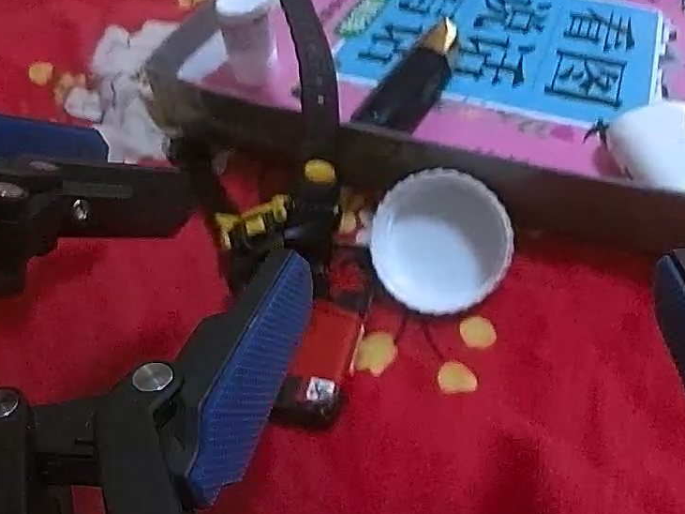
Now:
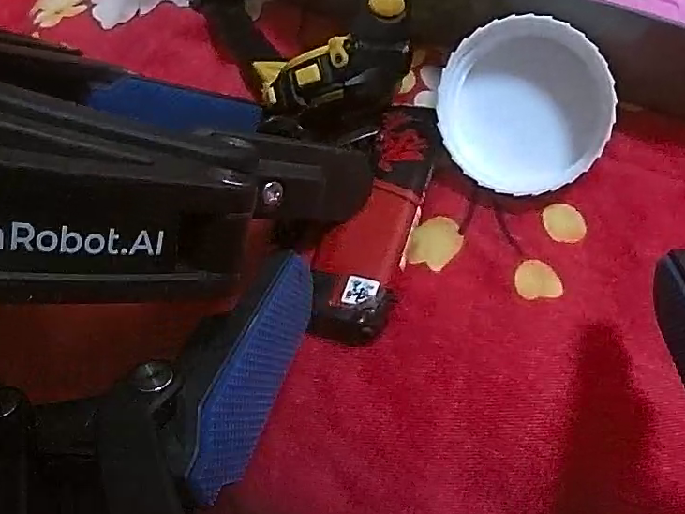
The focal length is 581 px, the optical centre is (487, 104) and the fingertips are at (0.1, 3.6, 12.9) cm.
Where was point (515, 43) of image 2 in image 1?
[430, 193]
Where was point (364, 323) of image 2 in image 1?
[324, 413]
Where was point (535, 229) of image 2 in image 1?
[454, 337]
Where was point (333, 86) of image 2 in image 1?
[275, 236]
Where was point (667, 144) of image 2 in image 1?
[563, 262]
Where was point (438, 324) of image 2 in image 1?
[380, 414]
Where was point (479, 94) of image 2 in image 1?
[404, 233]
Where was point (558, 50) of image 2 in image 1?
[465, 196]
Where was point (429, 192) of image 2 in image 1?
[370, 313]
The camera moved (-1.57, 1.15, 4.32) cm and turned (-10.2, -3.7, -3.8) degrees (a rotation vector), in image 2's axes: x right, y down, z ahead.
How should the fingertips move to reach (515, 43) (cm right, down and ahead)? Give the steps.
Same point in image 1: (430, 193)
Lens distortion: small
Without the rotation = (430, 193) rotated by (10.2, 3.7, 3.8) degrees = (466, 86)
Disparity in x = 466 - 515 = -49 px
Pixels from centre = 466 - 487 = -21 px
Depth = (focal length × move right - pixels from centre × move ahead) / disparity = (581 × (-1.57) - (-21) × 4.32) / (-49) = (-912.17 - (-90.72)) / (-49) = -821.45 / (-49) = 16.8 cm
Right of the camera = (x - centre x) × depth / focal length = (515 - 487) × 16.8 / 581 = 0.8 cm
Down from the camera = (y - centre y) × depth / focal length = (43 - 104) × 16.8 / 581 = -1.8 cm
Offset = (right, down, depth) - fingertips = (0.8, -1.8, 16.8) - (0.1, 3.6, 12.9) = (0.7, -5.4, 3.9) cm
If I closed now, would that point be between the fingertips? no
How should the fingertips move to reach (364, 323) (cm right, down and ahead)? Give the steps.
Same point in image 1: (324, 413)
Lens distortion: too large to triangulate
Estimated depth ≈ 12.4 cm
Right of the camera ≈ -2.8 cm
Down from the camera ≈ 5.0 cm
Offset = (right, down, depth) - fingertips = (-2.8, 5.0, 12.4) - (0.1, 3.6, 12.9) = (-2.9, 1.4, -0.5) cm
If I closed now, would that point be between the fingertips? maybe
